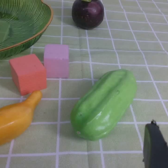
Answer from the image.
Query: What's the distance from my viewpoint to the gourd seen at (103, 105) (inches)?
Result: about 8.8 in
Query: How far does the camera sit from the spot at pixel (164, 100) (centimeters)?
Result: about 30.1 cm
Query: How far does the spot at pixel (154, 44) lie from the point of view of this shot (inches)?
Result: about 16.2 in
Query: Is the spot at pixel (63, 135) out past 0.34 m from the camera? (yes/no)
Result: no
